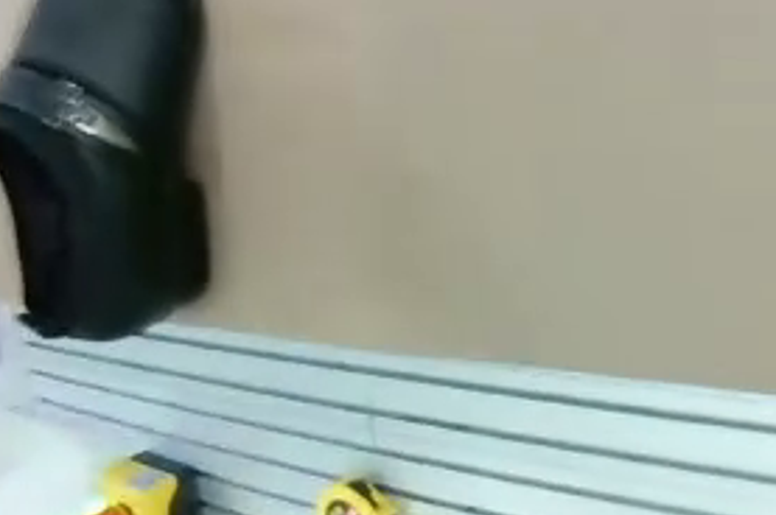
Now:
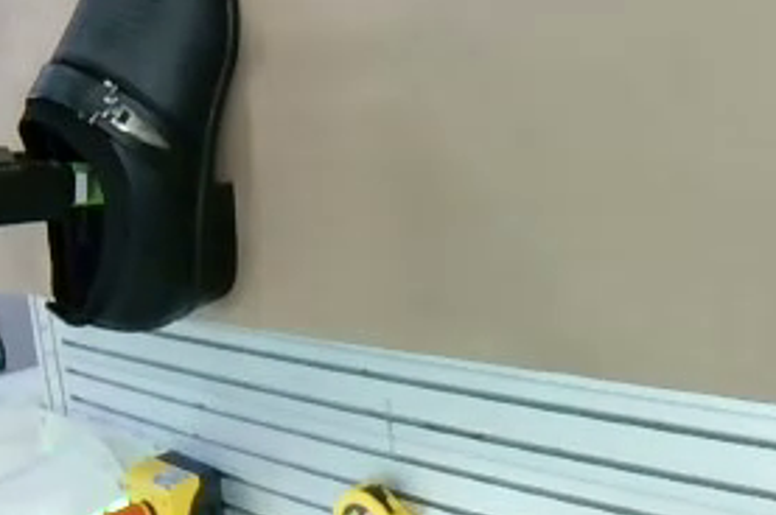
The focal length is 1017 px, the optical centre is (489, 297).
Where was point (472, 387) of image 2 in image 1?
[452, 378]
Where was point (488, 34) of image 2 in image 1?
[468, 23]
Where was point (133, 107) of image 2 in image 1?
[98, 109]
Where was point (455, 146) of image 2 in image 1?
[436, 140]
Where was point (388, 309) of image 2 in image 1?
[370, 309]
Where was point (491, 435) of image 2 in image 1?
[475, 425]
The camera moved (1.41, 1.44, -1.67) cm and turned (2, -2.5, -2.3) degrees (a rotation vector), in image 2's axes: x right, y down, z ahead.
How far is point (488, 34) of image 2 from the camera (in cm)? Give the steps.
Same point in image 1: (468, 23)
Lens distortion: small
Without the rotation = (468, 23) rotated by (-2, 2.5, 2.3) degrees = (523, 61)
Shift in x = 523 - 488 = 35 px
Pixels from centre = 523 - 489 = 34 px
Depth = (focal length * move right - pixels from centre * move ahead) / shift = (1017 * 1.41 - 34 * (-1.67)) / 35 = (1433.97 - (-56.78)) / 35 = 1490.75 / 35 = 42.6 cm
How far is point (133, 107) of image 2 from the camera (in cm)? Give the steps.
Same point in image 1: (98, 109)
Lens distortion: too large to triangulate
Estimated depth ~ 49.2 cm
